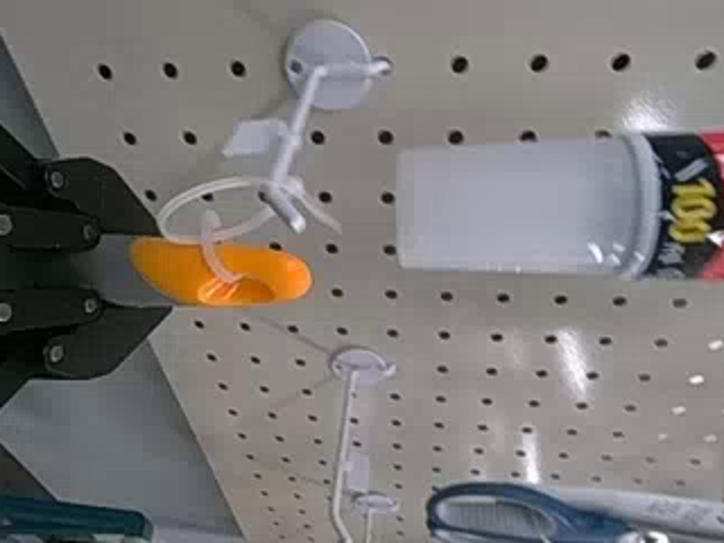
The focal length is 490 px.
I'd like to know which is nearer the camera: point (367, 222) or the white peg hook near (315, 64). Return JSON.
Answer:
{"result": "white peg hook near (315, 64)"}
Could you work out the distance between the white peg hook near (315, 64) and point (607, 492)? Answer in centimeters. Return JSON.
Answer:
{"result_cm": 21.1}
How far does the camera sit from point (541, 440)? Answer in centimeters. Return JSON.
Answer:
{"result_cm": 32.6}
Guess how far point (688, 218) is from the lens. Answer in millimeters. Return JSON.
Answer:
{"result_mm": 99}
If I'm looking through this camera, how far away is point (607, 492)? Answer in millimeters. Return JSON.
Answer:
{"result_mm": 202}
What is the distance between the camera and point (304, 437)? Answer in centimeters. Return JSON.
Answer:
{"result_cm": 35.8}
